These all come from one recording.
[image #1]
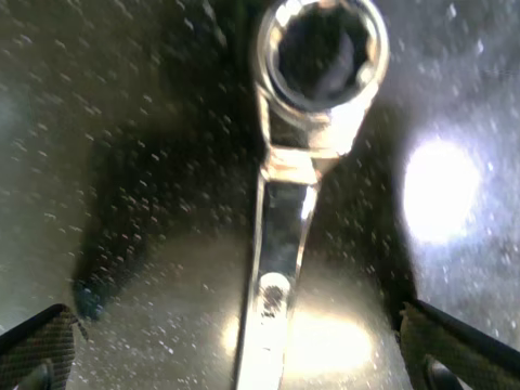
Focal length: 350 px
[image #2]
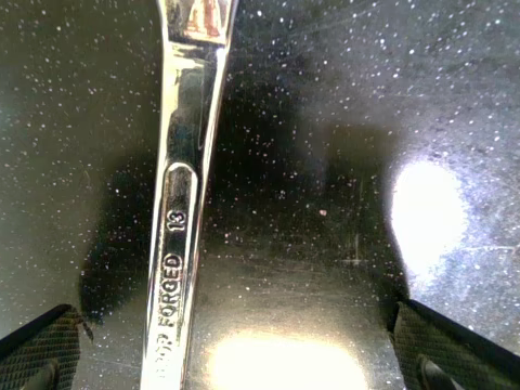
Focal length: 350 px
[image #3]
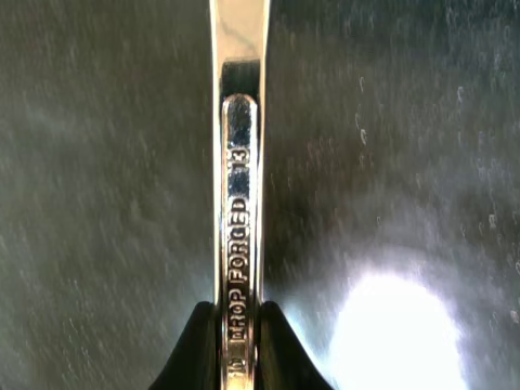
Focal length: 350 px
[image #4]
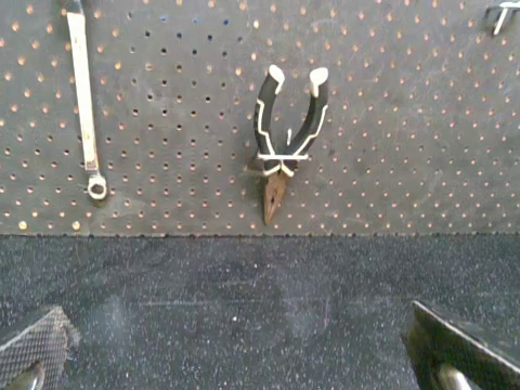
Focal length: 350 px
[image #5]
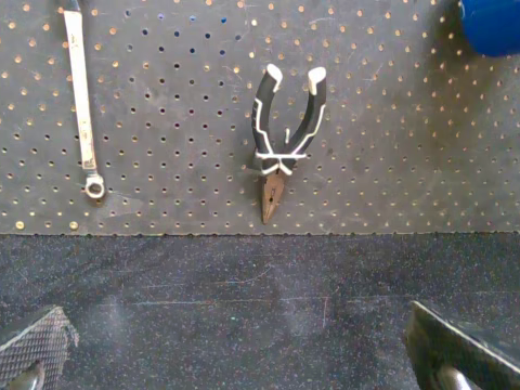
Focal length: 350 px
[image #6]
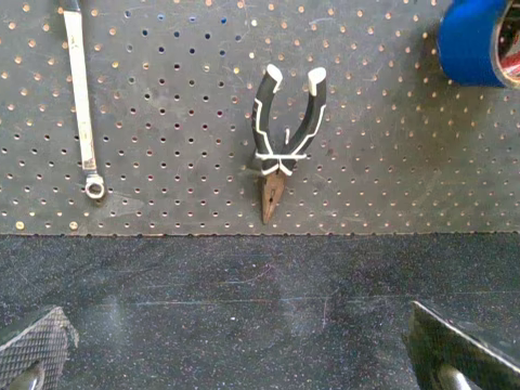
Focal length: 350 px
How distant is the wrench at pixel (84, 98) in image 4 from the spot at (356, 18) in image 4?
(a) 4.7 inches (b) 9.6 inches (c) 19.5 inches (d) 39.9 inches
b
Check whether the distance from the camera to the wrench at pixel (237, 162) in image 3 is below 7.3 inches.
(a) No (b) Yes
b
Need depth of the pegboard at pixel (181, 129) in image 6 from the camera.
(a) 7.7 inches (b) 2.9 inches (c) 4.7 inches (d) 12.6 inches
d
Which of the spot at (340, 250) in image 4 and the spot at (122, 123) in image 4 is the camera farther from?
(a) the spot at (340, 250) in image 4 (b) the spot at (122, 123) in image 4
a
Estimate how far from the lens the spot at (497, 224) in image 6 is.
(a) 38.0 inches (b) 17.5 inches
b
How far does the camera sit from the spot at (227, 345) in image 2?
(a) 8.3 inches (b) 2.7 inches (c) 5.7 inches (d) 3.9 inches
d
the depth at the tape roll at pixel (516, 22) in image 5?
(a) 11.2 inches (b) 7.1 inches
a
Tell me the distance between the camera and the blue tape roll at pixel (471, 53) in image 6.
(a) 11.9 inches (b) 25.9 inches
a
